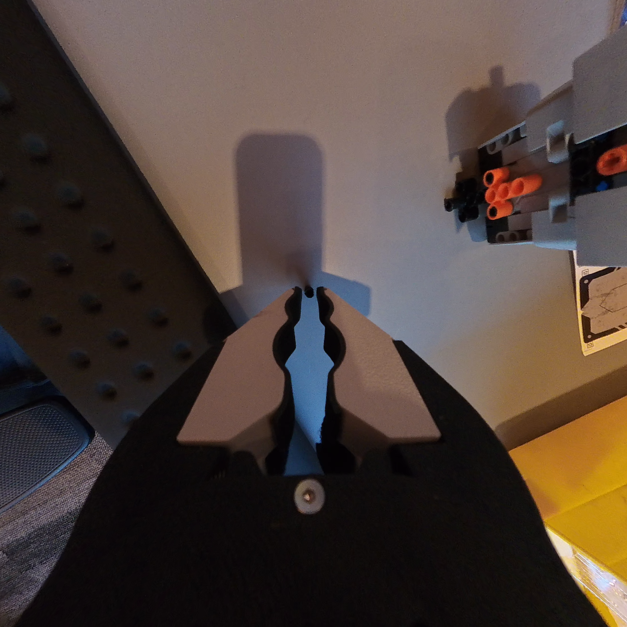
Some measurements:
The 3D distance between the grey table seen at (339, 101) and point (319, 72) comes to 0.017 m.
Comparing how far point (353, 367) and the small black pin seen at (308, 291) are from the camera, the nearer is point (353, 367).
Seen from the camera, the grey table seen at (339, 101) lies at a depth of 0.141 m.
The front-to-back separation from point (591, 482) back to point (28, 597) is 0.872 m.
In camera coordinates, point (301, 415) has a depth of 0.181 m.
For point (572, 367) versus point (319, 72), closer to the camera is point (319, 72).
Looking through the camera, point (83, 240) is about 0.125 m away.
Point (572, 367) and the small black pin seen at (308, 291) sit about 0.202 m from each other.
